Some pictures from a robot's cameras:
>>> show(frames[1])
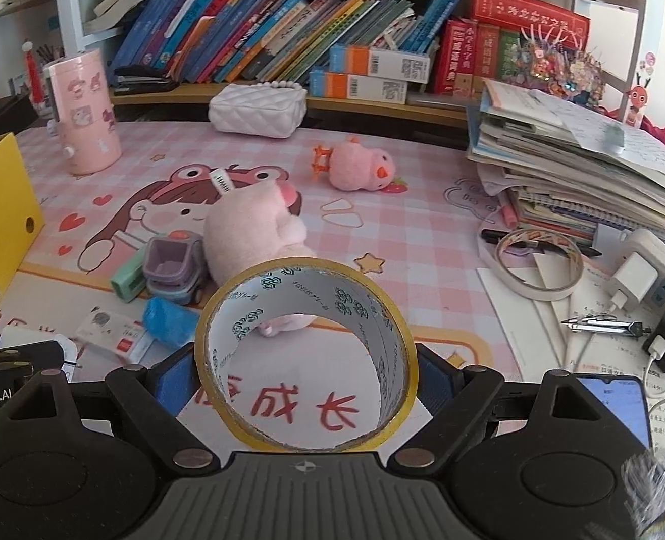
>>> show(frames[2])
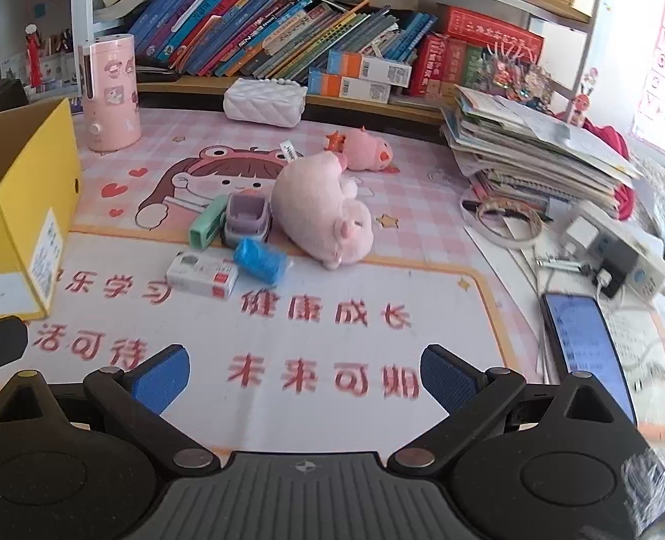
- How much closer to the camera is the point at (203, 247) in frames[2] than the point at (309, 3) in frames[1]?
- 6.8 inches.
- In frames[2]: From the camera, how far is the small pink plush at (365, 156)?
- 18.7 inches.
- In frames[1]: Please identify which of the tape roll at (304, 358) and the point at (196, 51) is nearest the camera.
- The tape roll at (304, 358).
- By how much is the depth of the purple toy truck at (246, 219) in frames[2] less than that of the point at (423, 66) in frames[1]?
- 5.7 inches.
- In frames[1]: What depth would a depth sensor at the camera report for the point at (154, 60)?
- 22.2 inches.
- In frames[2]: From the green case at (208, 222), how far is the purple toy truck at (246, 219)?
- 1.4 inches.
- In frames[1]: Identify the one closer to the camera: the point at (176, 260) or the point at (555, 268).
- The point at (176, 260).
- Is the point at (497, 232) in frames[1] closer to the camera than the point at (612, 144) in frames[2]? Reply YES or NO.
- YES.
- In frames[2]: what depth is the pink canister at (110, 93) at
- 15.7 inches.
